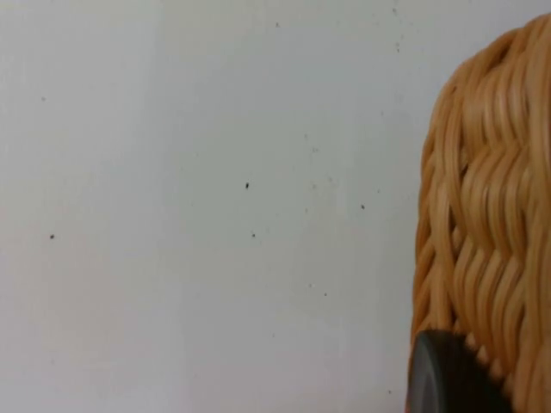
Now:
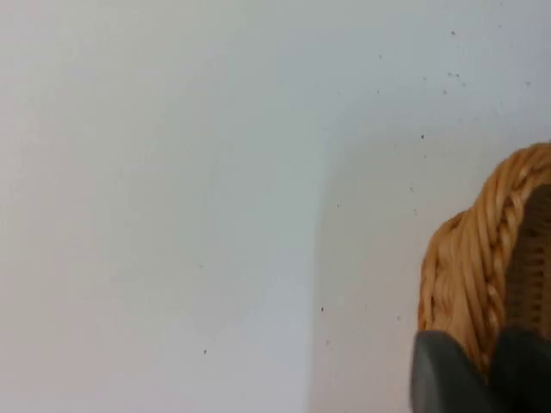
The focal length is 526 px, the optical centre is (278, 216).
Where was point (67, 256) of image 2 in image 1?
out of view
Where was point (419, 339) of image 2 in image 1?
on the gripper
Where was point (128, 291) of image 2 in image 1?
out of view
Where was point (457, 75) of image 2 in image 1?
out of view
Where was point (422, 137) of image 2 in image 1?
out of view
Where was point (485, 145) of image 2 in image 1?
out of view
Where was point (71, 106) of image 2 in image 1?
out of view
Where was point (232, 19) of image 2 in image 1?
out of view
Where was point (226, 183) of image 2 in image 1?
out of view
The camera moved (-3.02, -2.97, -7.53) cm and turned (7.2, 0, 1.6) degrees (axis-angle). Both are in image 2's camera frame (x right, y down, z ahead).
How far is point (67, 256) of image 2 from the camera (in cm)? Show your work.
Same point in image 1: out of view, so can't triangulate
Estimated depth ≈ 19.1 cm
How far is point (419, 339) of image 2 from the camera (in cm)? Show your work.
Same point in image 1: it moves with the camera, so can't triangulate
Estimated depth ≈ 11.5 cm
